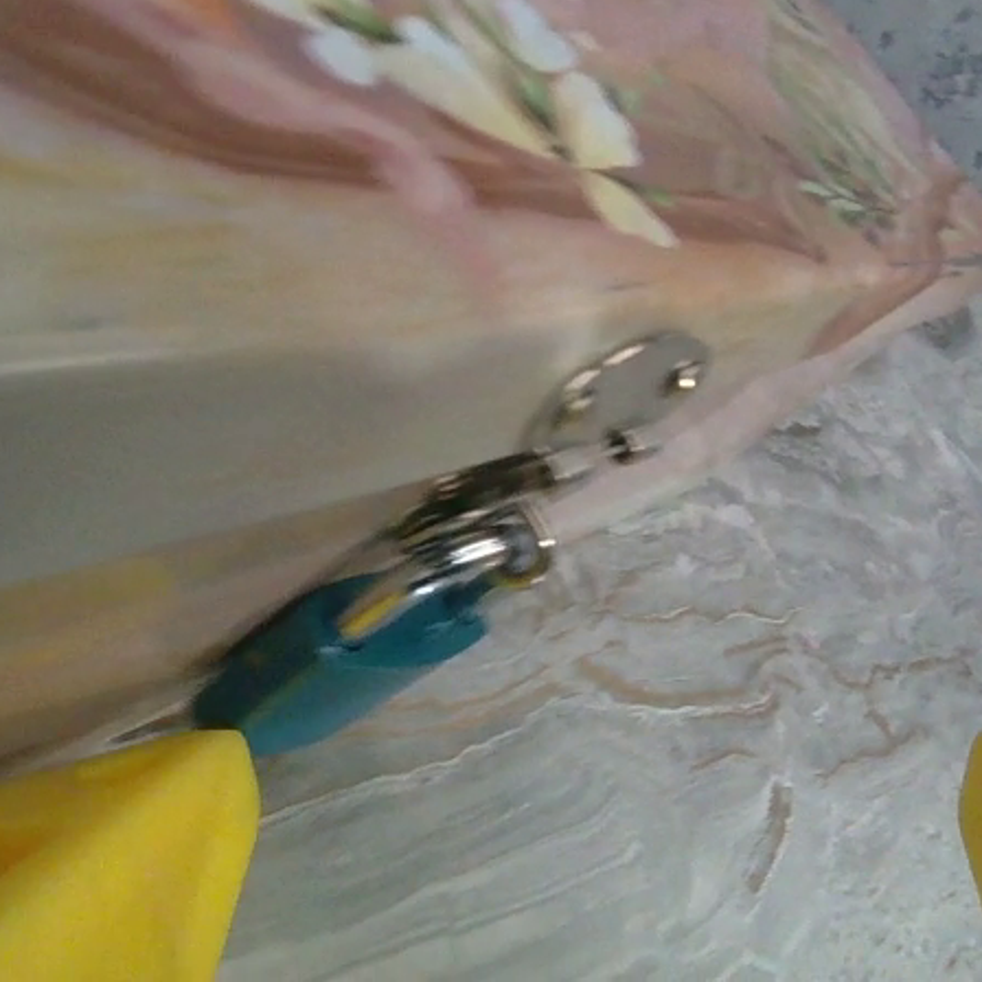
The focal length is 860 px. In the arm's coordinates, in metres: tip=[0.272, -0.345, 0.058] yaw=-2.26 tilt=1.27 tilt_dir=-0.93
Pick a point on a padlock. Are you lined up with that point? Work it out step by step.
Padlock: pixel (338, 669)
Going straight down, the gripper lands at: (420, 876)
Offset right in the picture: about -0.030 m
Offset up in the picture: about 0.006 m
Picture right, in the arm's axes = (cos(yaw), sin(yaw)) = (cos(-2.26), sin(-2.26)) = (-0.636, -0.772)
Picture up, in the arm's axes = (-sin(yaw), cos(yaw)) = (0.772, -0.636)
Move = offset right * picture right + offset up * picture up = -0.030 * (-0.636, -0.772) + 0.006 * (0.772, -0.636) = (0.024, 0.019) m
Goal = tip + move = (0.272, -0.345) + (0.024, 0.019) = (0.296, -0.326) m
Distance to move = sqrt(0.024^2 + 0.019^2) = 0.031 m
Lined up (within 0.02 m)? 0.031 >= 0.02, so no
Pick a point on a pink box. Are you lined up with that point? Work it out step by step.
Pink box: pixel (321, 259)
Going straight down, the gripper lands at: (420, 876)
Offset right in the picture: about -0.052 m
Offset up in the picture: about 0.005 m
Picture right, in the arm's axes = (cos(yaw), sin(yaw)) = (cos(-2.26), sin(-2.26)) = (-0.636, -0.772)
Picture up, in the arm's axes = (-sin(yaw), cos(yaw)) = (0.772, -0.636)
Move = offset right * picture right + offset up * picture up = -0.052 * (-0.636, -0.772) + 0.005 * (0.772, -0.636) = (0.037, 0.037) m
Goal = tip + move = (0.272, -0.345) + (0.037, 0.037) = (0.309, -0.308) m
Distance to move = sqrt(0.037^2 + 0.037^2) = 0.052 m
Lined up (within 0.02 m)? 0.052 >= 0.02, so no
